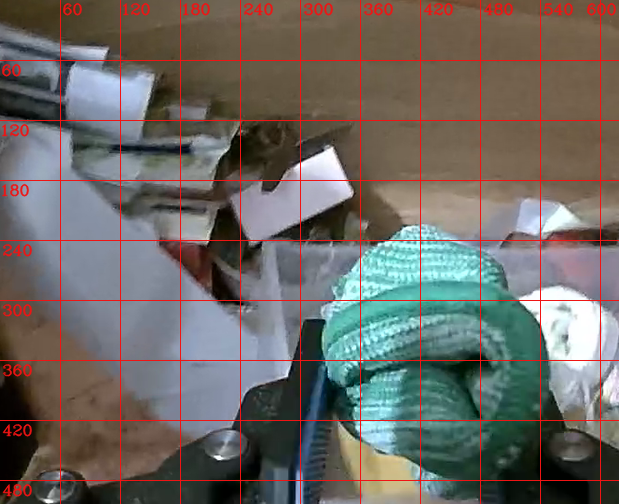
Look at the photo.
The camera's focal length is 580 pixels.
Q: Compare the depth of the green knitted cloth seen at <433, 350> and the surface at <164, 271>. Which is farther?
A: the surface at <164, 271>
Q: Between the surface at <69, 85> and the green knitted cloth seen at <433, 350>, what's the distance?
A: 0.226 m
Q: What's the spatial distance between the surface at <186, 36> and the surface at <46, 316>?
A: Roughly 0.219 m in a straight line.
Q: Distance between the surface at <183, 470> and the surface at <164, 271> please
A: ~0.238 m
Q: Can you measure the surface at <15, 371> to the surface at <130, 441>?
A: Somewhere around 0.069 m.
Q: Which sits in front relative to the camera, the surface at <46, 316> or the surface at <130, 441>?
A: Pretty sure it's the surface at <46, 316>.
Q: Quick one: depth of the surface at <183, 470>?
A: It's about 0.079 m away.
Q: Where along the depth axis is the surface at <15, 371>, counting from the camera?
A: Its depth is about 0.265 m.
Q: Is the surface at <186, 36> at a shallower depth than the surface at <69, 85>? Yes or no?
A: no
